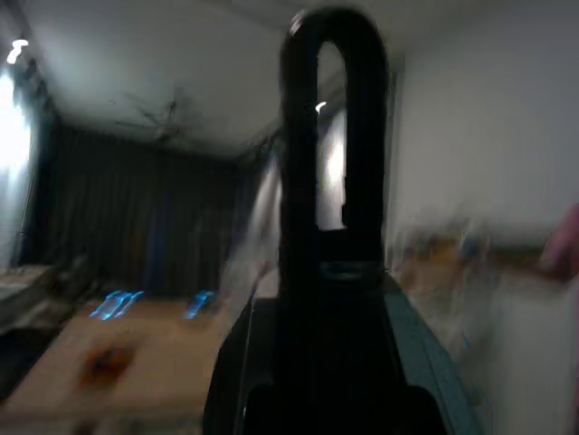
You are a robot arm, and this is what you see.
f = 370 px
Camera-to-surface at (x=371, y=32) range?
7.3 cm
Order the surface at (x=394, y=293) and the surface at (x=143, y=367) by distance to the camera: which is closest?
the surface at (x=394, y=293)
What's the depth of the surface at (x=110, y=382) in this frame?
94.4 cm
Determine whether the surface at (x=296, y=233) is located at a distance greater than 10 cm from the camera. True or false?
false
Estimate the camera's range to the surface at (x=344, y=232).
7.8 cm
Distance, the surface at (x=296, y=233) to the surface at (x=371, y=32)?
4.3 cm
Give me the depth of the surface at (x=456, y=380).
6.6 cm
